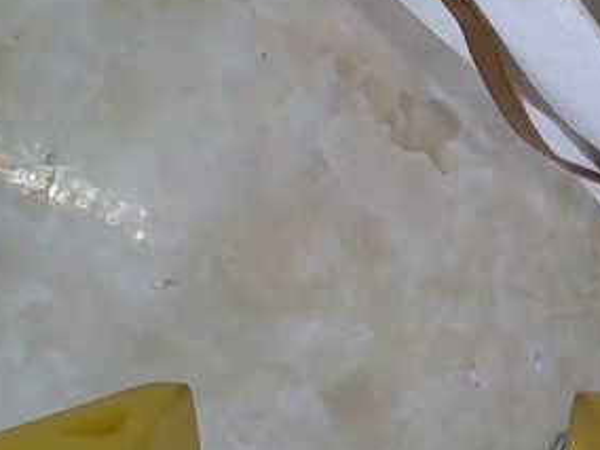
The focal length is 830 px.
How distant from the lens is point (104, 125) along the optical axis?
0.259m

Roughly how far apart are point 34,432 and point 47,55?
0.180 meters

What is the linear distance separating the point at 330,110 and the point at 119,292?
3.91 inches

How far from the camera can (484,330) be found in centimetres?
39.6

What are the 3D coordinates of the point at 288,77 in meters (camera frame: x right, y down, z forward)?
(-0.004, -0.053, 0.294)

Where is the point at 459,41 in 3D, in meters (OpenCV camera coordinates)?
(0.062, -0.071, 0.314)

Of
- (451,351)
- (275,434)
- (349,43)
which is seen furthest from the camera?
(451,351)

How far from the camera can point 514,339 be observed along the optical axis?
1.351 feet

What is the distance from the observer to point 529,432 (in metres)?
0.438

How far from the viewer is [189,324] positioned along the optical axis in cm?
29.5

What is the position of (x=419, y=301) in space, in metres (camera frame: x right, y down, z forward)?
(0.052, 0.032, 0.363)

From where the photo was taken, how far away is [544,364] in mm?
433

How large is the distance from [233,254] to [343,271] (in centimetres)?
5.3

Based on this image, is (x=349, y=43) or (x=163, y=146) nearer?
(x=163, y=146)

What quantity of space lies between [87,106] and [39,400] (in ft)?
0.299

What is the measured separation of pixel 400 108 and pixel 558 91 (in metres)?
0.070

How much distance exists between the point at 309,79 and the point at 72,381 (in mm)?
128

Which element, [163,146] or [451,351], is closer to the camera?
[163,146]

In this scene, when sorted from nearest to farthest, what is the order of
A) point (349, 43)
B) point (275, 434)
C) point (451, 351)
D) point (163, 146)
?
point (163, 146) → point (349, 43) → point (275, 434) → point (451, 351)

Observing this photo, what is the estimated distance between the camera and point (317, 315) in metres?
0.330

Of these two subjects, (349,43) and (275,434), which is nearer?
(349,43)

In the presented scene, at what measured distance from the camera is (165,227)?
28.0 centimetres

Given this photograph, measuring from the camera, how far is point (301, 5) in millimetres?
290
